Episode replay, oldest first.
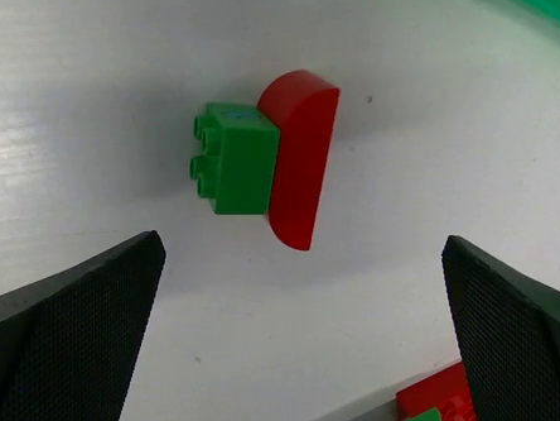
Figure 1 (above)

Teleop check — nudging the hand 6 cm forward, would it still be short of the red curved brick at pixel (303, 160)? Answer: No
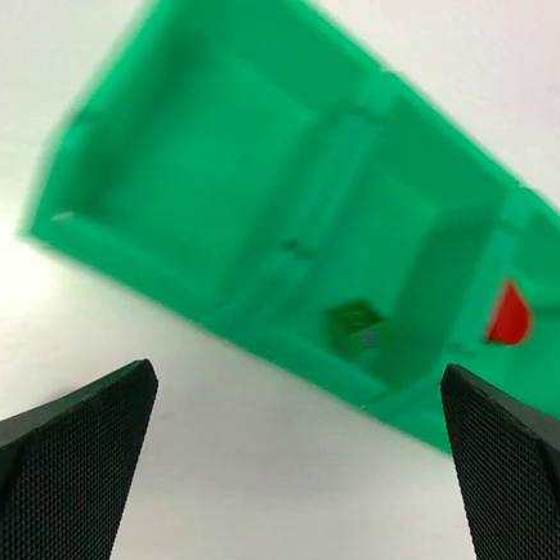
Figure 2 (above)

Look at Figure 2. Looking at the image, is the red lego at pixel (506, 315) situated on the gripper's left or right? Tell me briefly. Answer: Hmm, right.
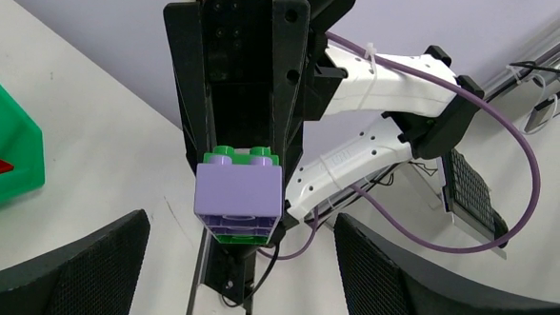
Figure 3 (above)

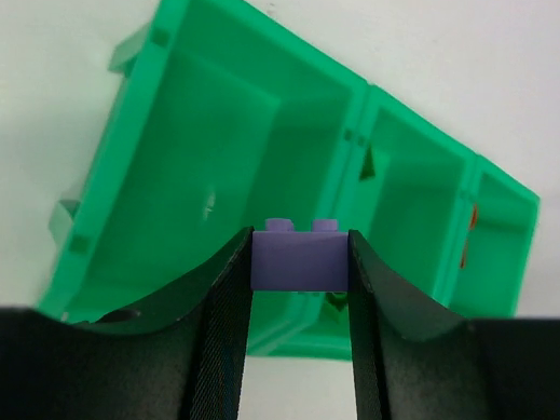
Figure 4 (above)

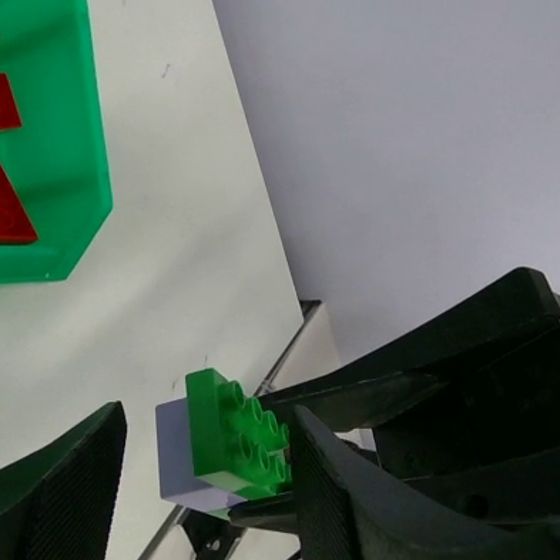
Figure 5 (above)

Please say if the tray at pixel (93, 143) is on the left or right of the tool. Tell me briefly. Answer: Left, I think.
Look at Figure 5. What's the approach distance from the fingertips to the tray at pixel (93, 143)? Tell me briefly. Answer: 21.1 cm from the fingertips.
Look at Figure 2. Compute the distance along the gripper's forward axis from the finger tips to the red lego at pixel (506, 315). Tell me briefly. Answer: Approximately 15.8 cm.
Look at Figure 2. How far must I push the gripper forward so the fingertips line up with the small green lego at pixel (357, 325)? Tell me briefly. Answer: 12.6 cm ahead.
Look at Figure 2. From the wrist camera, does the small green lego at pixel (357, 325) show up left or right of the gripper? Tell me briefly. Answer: The small green lego at pixel (357, 325)? right.
